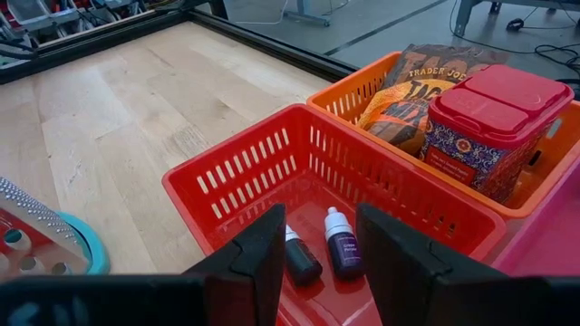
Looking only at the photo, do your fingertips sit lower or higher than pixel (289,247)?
The fingertips are higher in the photo.

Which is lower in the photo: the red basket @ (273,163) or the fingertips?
In the photo, the fingertips appear lower than the red basket @ (273,163).

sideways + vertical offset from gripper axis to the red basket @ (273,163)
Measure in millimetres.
Shift 25 millimetres left and 22 millimetres down.

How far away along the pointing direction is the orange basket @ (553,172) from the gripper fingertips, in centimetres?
3.6 centimetres more.

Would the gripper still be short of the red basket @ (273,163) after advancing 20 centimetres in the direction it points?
No

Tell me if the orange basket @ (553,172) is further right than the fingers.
Yes

